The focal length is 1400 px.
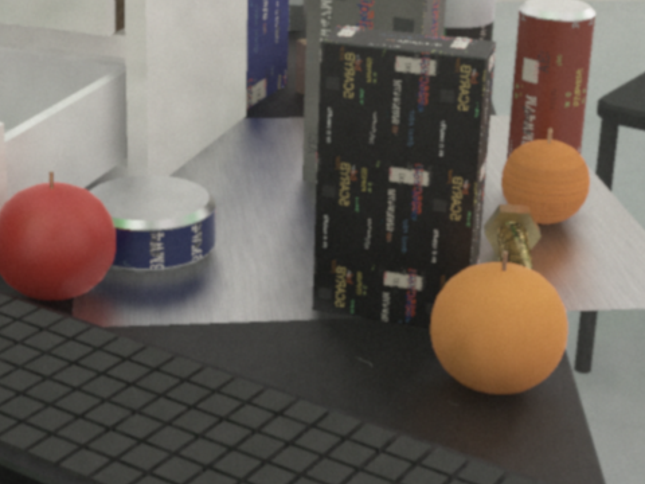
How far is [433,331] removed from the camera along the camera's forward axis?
2.401ft

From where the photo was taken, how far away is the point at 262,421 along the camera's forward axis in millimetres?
675

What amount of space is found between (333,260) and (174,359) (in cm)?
12.2

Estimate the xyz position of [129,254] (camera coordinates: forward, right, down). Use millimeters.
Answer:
(853, -117, 8)

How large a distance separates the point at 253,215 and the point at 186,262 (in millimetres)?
99

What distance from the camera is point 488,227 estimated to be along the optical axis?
2.937 ft

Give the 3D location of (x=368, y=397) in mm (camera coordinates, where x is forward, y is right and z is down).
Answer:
(733, 24, 81)

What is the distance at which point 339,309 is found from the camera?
81.7 cm

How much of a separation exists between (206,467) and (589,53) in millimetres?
472

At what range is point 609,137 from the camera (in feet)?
6.97

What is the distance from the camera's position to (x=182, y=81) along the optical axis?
3.315 ft

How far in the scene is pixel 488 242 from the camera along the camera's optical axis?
3.028 ft

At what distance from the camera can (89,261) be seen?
31.42 inches

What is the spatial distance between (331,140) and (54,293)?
18.1 centimetres
